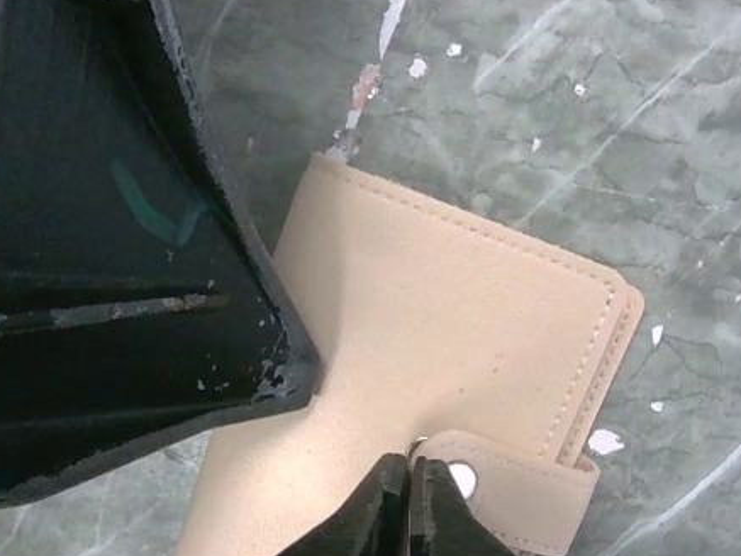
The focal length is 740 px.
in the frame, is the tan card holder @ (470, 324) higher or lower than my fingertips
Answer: higher
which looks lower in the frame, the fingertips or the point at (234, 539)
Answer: the point at (234, 539)
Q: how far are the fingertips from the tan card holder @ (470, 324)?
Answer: approx 0.034 m
